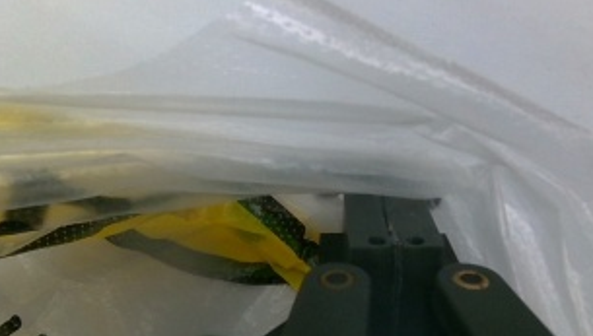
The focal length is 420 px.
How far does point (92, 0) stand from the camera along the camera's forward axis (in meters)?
0.14

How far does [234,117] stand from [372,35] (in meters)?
0.04

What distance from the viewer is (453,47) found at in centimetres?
12.0

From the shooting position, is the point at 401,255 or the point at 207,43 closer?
the point at 401,255

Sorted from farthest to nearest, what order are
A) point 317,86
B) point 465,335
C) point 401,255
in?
point 317,86, point 401,255, point 465,335

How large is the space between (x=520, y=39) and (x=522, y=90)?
0.03 m

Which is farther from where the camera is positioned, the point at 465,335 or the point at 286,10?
the point at 286,10

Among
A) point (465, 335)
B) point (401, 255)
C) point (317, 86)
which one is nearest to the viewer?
point (465, 335)

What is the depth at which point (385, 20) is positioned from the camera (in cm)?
12.1

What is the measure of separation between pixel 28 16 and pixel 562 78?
0.547 ft

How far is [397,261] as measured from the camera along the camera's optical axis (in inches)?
3.04

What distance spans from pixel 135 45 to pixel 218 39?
0.080ft

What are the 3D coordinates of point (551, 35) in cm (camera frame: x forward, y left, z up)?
(12.4, -7.8, 4.1)

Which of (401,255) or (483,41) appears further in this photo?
(483,41)

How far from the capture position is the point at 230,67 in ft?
0.39

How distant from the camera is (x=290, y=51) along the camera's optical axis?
0.388ft

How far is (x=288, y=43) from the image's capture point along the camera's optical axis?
11.9 centimetres

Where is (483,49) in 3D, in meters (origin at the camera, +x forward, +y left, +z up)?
(0.123, -0.056, 0.036)

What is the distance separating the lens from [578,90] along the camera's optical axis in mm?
117

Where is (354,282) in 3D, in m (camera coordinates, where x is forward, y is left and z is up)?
(0.069, -0.010, -0.019)

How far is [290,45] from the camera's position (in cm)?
11.9

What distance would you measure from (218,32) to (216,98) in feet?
0.06
